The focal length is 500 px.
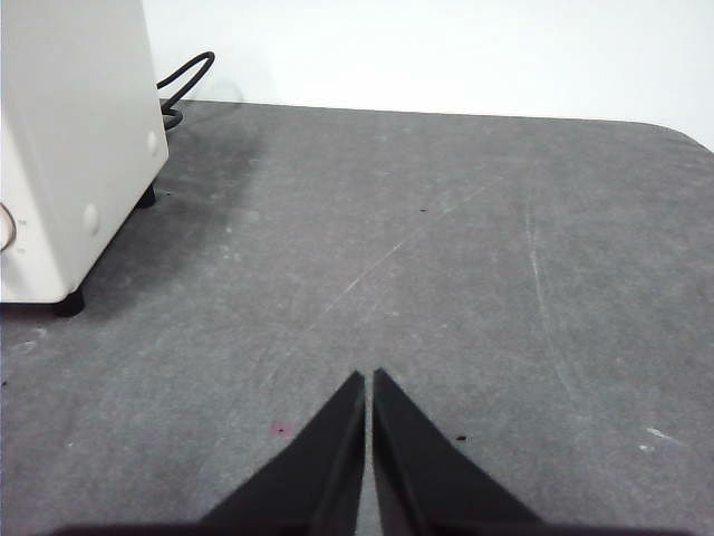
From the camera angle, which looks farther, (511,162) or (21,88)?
(511,162)

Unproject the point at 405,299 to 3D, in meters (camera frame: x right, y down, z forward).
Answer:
(0.027, 0.023, 0.343)

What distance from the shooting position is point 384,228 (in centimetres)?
42.3

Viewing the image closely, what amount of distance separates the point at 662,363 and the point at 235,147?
44.4 cm

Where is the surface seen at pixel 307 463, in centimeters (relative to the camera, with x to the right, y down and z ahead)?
(-0.9, 3.1, 8.0)

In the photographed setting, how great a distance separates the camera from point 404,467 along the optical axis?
0.08 m

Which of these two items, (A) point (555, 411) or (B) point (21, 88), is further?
(A) point (555, 411)

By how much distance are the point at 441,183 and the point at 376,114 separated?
0.22m

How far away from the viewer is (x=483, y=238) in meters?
0.42

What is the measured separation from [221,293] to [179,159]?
240mm

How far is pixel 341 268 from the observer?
1.214 feet

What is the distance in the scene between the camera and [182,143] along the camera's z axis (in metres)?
0.55

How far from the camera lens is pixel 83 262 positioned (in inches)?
11.34

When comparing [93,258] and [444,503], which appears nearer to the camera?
[444,503]

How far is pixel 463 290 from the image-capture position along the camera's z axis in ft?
1.17

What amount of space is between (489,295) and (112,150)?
0.27 meters

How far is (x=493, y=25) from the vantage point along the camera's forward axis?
0.63 meters

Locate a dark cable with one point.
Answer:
(196, 82)
